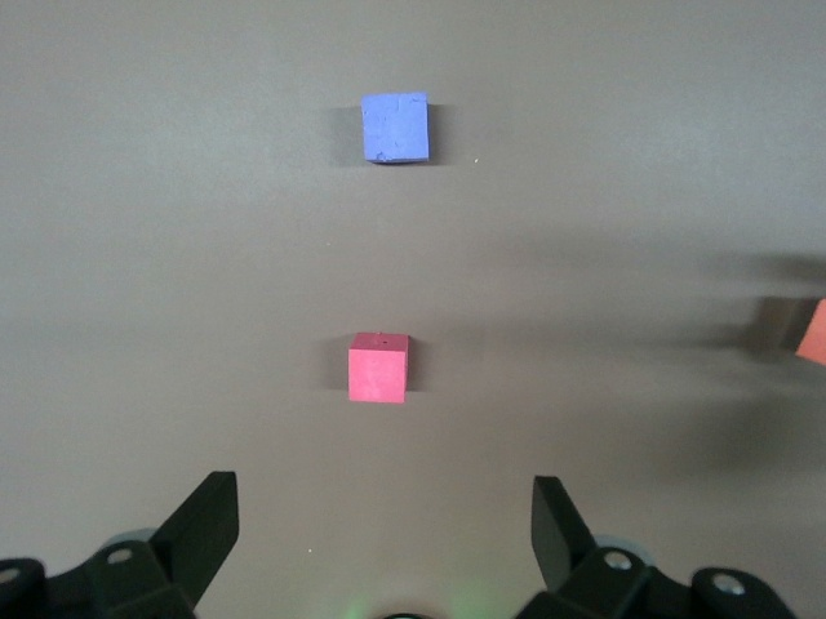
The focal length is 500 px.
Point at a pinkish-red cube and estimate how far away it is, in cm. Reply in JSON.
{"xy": [377, 353], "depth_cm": 52.7}
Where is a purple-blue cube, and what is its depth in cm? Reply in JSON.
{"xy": [394, 116], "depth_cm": 46.6}
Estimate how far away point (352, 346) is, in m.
0.537
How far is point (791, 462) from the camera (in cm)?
60.3
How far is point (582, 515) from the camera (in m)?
0.630
